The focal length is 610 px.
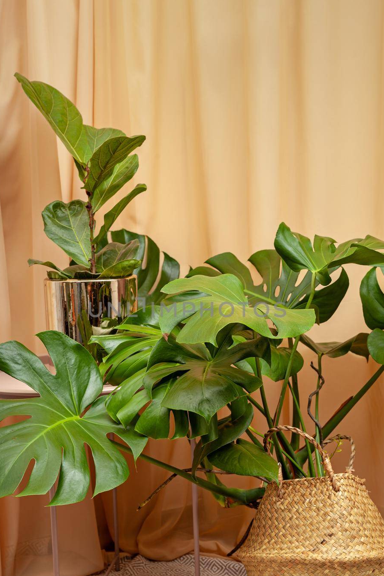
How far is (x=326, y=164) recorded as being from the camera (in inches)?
61.0

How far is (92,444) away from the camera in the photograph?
101 centimetres

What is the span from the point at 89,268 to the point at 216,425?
1.76 ft

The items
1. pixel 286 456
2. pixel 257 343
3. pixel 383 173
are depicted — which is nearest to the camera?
pixel 257 343

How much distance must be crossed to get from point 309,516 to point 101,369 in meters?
0.48

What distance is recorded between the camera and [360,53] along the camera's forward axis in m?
1.51

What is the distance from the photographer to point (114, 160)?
4.26 ft

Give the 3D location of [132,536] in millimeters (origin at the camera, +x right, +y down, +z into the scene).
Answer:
(-170, 706, 1710)

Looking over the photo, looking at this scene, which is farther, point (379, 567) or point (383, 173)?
point (383, 173)

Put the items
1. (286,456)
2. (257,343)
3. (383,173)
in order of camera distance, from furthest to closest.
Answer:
(383,173) > (286,456) > (257,343)

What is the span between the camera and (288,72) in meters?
1.58

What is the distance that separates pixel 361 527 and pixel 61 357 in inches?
25.2

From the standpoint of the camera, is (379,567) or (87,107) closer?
(379,567)

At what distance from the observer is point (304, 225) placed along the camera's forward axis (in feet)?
5.18

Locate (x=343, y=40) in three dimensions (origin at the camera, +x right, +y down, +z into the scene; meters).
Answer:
(0.37, -0.60, 1.51)

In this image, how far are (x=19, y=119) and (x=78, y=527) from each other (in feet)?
3.56

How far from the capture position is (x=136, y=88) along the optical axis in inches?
65.0

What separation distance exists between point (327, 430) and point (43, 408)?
25.3 inches

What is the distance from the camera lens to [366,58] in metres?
1.51

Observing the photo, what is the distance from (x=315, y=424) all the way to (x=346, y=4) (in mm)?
1006

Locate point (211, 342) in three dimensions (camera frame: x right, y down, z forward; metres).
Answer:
(0.03, 0.07, 0.82)

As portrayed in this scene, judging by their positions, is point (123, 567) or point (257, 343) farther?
point (123, 567)

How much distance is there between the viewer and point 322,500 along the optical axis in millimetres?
1128
